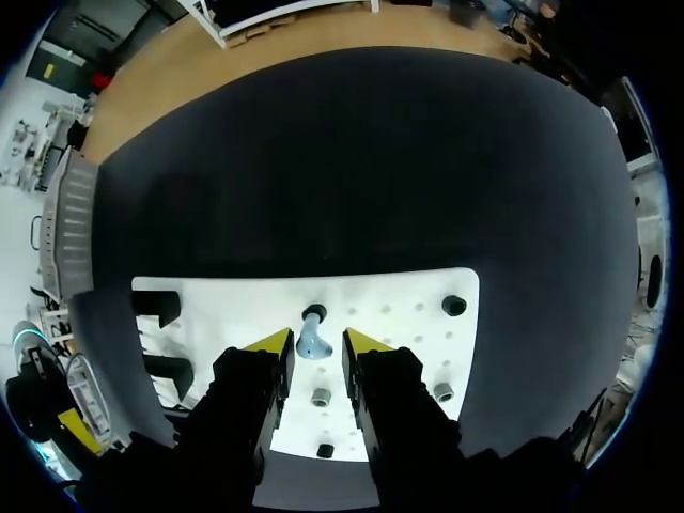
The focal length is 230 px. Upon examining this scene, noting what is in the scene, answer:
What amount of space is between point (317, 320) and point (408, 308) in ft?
0.172

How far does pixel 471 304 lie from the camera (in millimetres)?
114

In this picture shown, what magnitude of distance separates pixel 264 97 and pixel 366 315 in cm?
18.1

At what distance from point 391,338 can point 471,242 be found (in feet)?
0.253

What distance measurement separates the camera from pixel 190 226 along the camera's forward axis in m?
0.159

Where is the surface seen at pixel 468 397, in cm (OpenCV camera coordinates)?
(10.4, 10.8, 11.5)

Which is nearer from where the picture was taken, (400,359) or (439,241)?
(400,359)

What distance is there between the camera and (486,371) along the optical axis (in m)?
0.114

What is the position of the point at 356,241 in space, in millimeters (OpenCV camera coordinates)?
(17, -5, 134)

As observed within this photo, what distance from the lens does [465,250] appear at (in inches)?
4.77

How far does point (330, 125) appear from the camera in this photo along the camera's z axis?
139mm

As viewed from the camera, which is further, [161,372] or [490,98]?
[161,372]

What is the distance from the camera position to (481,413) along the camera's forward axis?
0.366 feet

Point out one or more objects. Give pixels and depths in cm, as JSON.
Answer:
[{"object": "light blue earbud", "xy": [311, 340], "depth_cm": 9.7}]

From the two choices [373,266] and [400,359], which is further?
[373,266]

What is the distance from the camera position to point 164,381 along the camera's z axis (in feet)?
0.531

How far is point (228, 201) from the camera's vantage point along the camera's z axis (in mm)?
152

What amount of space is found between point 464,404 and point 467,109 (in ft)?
0.719
